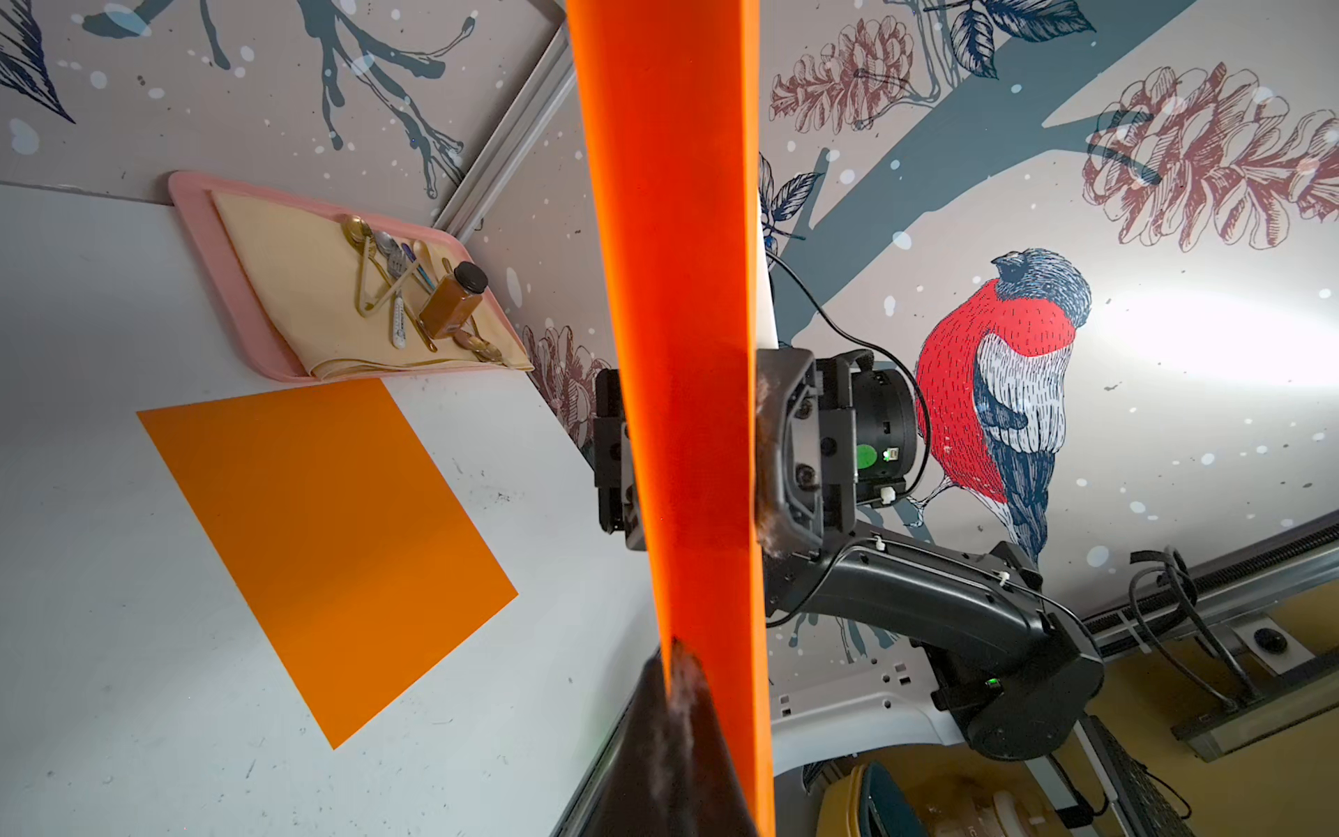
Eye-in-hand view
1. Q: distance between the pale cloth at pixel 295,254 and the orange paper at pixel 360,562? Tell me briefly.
Close to 0.367 m.
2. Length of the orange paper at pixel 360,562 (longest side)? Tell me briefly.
My estimate is 0.291 m.
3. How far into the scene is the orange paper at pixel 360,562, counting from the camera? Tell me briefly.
It's 0.433 m away.
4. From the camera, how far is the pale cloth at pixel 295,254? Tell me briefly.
The pale cloth at pixel 295,254 sits about 0.560 m away.
